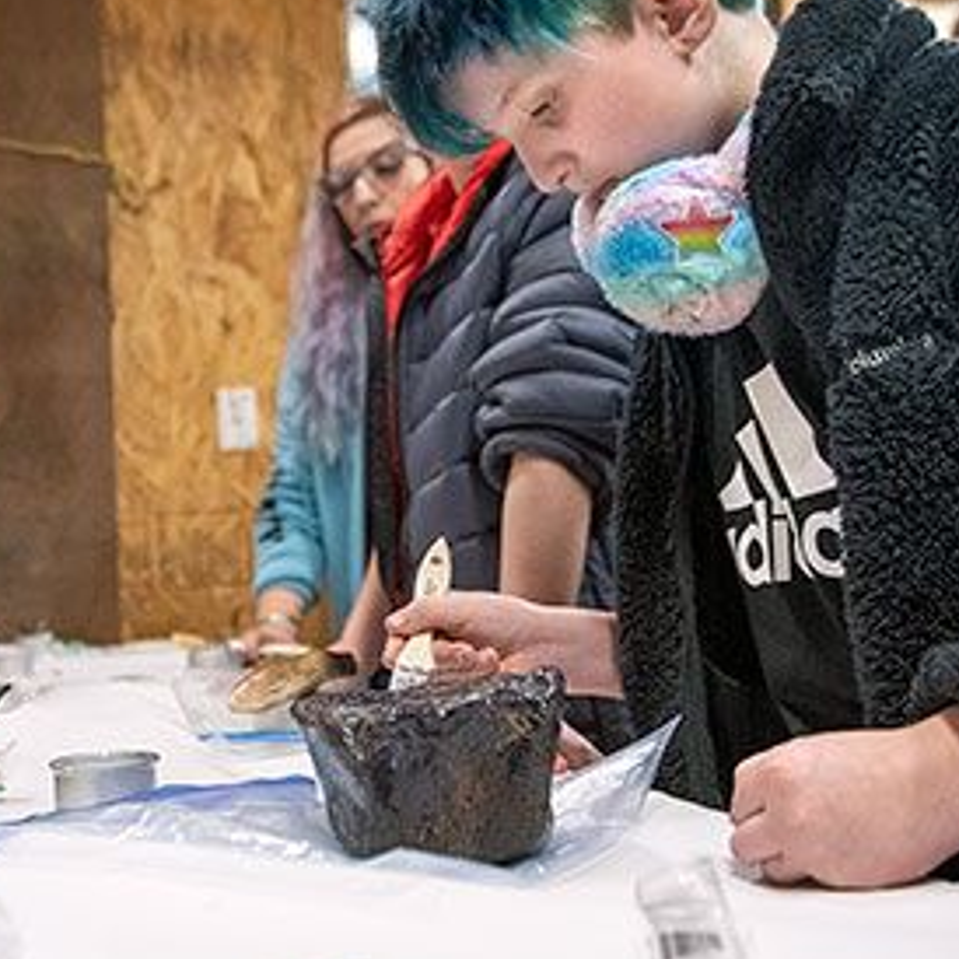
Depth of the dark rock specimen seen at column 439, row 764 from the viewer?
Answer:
The distance between the lens and the dark rock specimen seen at column 439, row 764 is 0.93m.
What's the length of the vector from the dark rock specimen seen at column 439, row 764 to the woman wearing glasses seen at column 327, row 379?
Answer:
The real-world distance between the dark rock specimen seen at column 439, row 764 and the woman wearing glasses seen at column 327, row 379 is approximately 1.60m.
